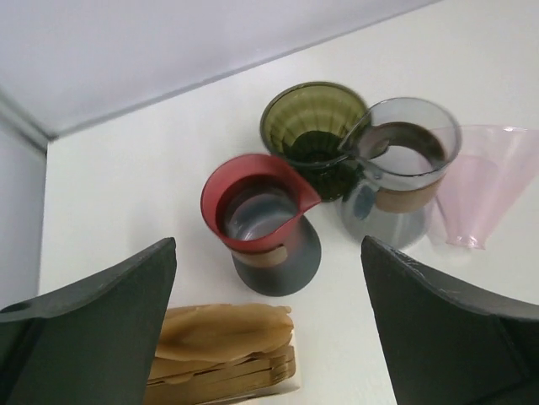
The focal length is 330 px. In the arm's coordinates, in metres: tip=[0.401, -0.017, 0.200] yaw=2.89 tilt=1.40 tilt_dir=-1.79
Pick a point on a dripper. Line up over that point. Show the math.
Dripper: at (497, 164)
Where the gripper would land: (309, 320)
Offset right in the picture: about 0.208 m
Offset up in the picture: about 0.150 m
Picture right, in the arm's axes = (cos(yaw), sin(yaw)) = (cos(2.89), sin(2.89)) = (-0.969, 0.249)
Picture up, in the arm's axes = (-sin(yaw), cos(yaw)) = (-0.249, -0.969)
Move = offset right * picture right + offset up * picture up = 0.208 * (-0.969, 0.249) + 0.150 * (-0.249, -0.969) = (-0.239, -0.094) m
Goal = tip + move = (0.401, -0.017) + (-0.239, -0.094) = (0.162, -0.111) m
Distance to move = sqrt((-0.239)^2 + (-0.094)^2) = 0.257 m
Lined up before moving (within 0.02 m)? 0.257 >= 0.02, so no
